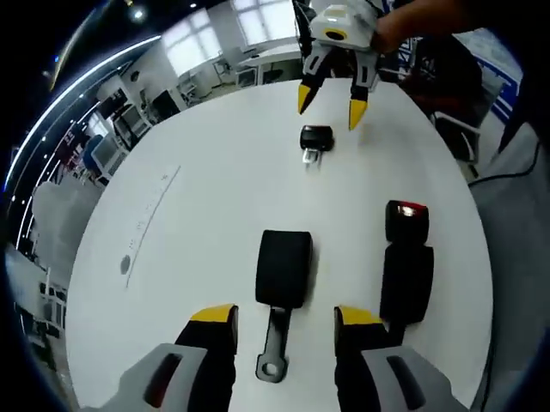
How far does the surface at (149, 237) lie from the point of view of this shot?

Roughly 249 mm.

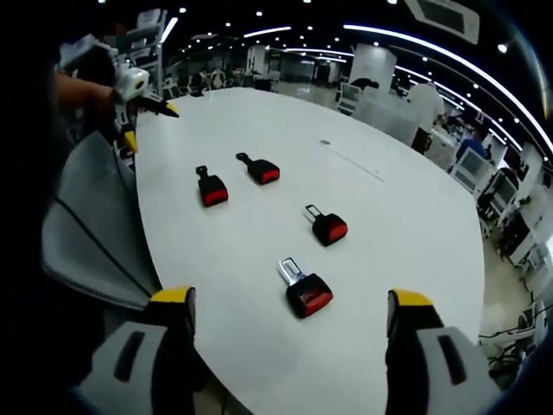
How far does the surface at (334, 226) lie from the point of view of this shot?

Roughly 292 mm.

